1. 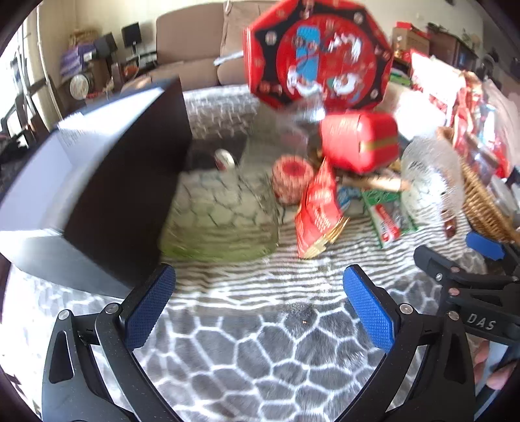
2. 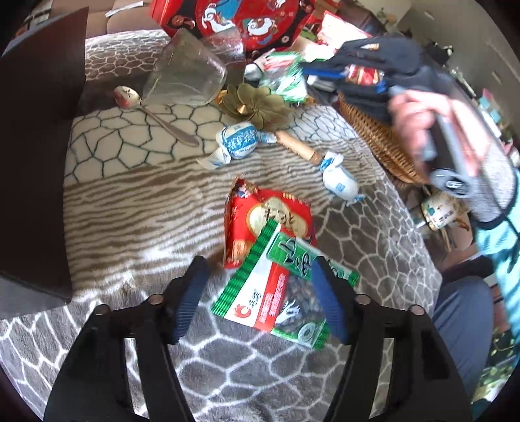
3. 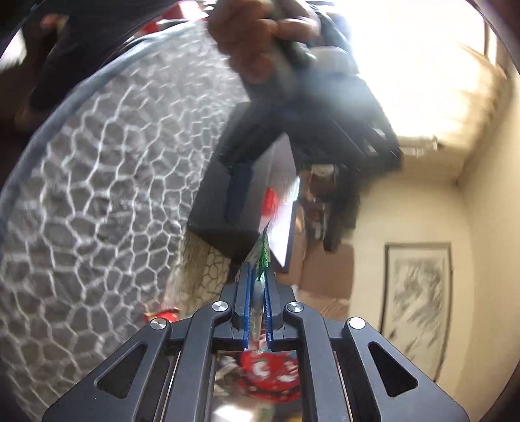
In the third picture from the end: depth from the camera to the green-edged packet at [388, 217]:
186 millimeters
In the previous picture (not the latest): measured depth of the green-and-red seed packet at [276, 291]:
119 millimeters
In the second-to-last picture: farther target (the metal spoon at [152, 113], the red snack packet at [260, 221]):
the metal spoon
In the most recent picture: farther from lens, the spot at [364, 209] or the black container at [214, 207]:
the spot at [364, 209]
